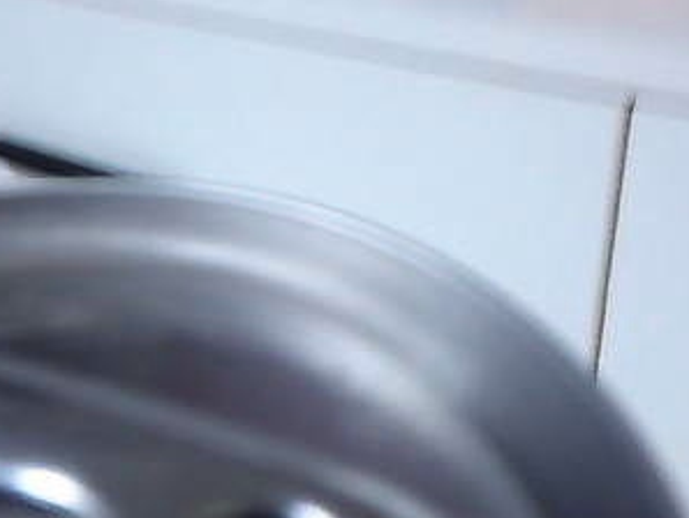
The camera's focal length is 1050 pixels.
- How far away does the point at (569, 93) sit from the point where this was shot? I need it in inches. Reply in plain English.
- The point at (569, 93) sits 15.8 in from the camera.
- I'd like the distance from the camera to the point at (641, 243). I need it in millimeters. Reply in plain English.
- The camera is separated from the point at (641, 243) by 410 mm.
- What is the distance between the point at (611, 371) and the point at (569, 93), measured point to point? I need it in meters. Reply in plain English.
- In the real scene, the point at (611, 371) and the point at (569, 93) are separated by 0.118 m, point to point.
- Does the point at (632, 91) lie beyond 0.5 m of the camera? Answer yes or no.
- No.
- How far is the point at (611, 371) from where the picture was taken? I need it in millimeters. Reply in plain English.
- The point at (611, 371) has a depth from the camera of 442 mm.
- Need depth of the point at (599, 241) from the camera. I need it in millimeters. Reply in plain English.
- The point at (599, 241) sits 420 mm from the camera.
